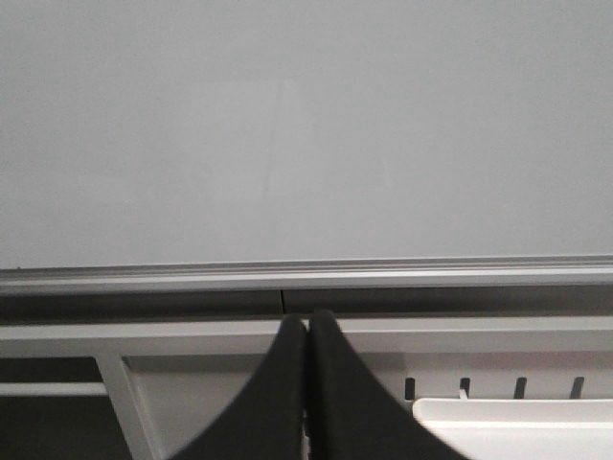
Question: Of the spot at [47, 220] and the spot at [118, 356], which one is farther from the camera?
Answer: The spot at [118, 356]

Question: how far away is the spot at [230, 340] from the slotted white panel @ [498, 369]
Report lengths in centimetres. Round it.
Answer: Approximately 20 cm

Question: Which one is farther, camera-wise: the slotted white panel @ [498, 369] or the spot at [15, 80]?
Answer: The slotted white panel @ [498, 369]

